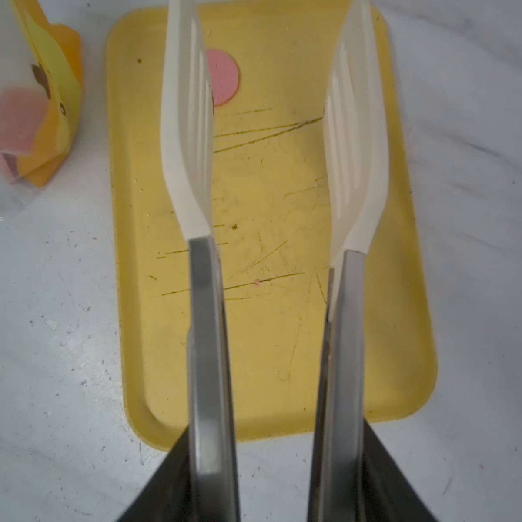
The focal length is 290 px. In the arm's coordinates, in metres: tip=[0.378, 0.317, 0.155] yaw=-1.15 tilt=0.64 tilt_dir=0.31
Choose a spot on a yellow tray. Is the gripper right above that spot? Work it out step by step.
Yellow tray: pixel (270, 361)
Going straight down, the gripper lands at: (264, 365)
Offset right in the image ≈ 0.003 m
Offset up in the image ≈ 0.003 m
Image right, in the arm's axes = (cos(yaw), sin(yaw)) = (cos(-1.15), sin(-1.15)) = (0.408, -0.913)
Image up, in the arm's axes = (-sin(yaw), cos(yaw)) = (0.913, 0.408)
Move = offset right · image right + offset up · image up = 0.003 · (0.408, -0.913) + 0.003 · (0.913, 0.408) = (0.004, -0.002) m
New position = tip + move = (0.378, 0.317) + (0.004, -0.002) = (0.382, 0.315) m
Distance to move = √(0.004² + (-0.002)²) = 0.004 m
Lined up (within 0.02 m)? 0.004 < 0.02, so yes
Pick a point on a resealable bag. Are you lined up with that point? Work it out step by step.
Resealable bag: pixel (6, 122)
Going straight down, the gripper lands at: (264, 365)
Offset right in the image ≈ -0.152 m
Offset up in the image ≈ 0.133 m
Image right, in the arm's axes = (cos(yaw), sin(yaw)) = (cos(-1.15), sin(-1.15)) = (0.408, -0.913)
Image up, in the arm's axes = (-sin(yaw), cos(yaw)) = (0.913, 0.408)
Move = offset right · image right + offset up · image up = -0.152 · (0.408, -0.913) + 0.133 · (0.913, 0.408) = (0.059, 0.193) m
New position = tip + move = (0.378, 0.317) + (0.059, 0.193) = (0.437, 0.510) m
Distance to move = √(0.059² + 0.193²) = 0.202 m
Lined up (within 0.02 m)? 0.202 ≥ 0.02, so no
